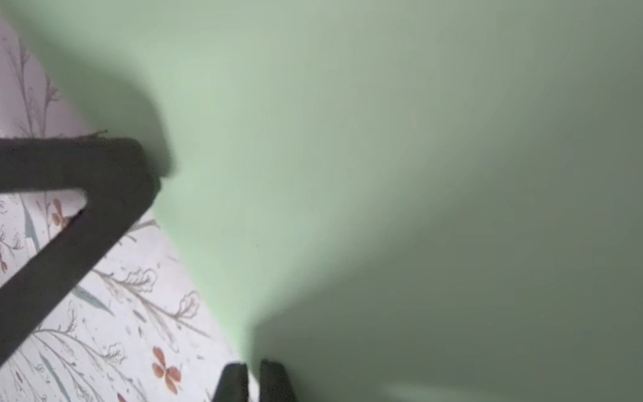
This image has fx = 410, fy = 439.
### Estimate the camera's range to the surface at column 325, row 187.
7.6 centimeters

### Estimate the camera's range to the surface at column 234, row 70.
7.5 centimeters

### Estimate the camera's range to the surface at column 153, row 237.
11.1 centimeters

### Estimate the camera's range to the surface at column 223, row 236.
9.5 centimeters

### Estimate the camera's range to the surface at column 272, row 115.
7.5 centimeters

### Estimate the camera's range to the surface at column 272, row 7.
6.7 centimeters

